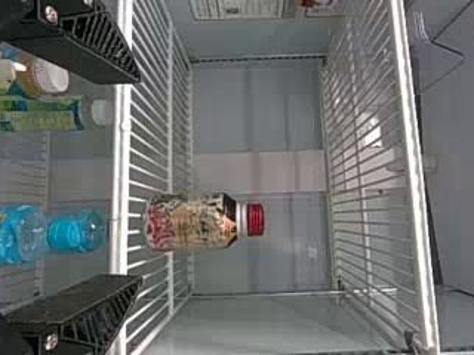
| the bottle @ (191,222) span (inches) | 5.1 |
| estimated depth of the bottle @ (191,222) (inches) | 13.5 |
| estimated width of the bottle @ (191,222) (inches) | 2.2 |
